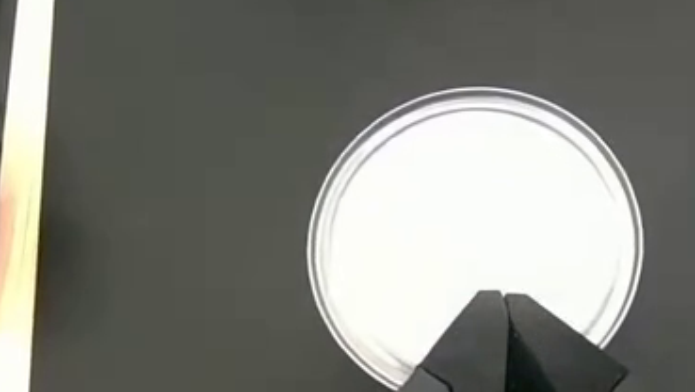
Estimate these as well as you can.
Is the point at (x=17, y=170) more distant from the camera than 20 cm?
Yes

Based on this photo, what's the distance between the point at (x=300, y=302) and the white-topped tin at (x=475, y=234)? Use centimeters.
Roughly 7.2 cm

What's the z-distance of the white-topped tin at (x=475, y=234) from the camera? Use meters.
Roughly 0.148 m

